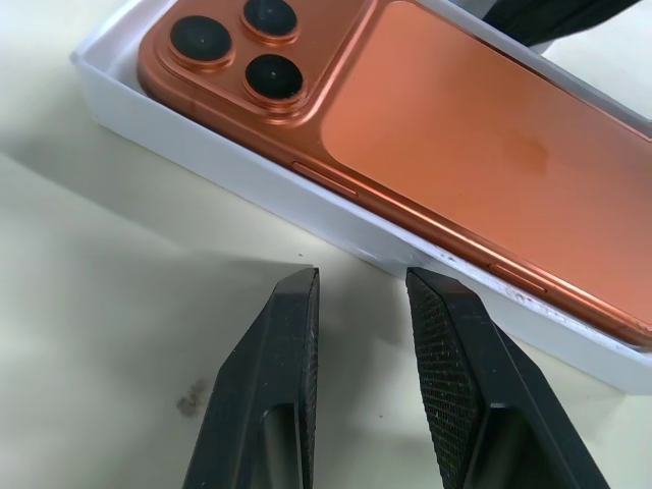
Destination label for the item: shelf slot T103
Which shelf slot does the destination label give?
T103

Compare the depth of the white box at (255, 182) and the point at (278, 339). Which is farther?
The white box at (255, 182) is the farther one.

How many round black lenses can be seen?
Three

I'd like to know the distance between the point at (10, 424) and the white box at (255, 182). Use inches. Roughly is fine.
My estimate is 3 inches.

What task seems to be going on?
Handling a phone and its box

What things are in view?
An orange phone in a shallow white box on a pale surface, two black gripper jaws, and part of a black object at the top.

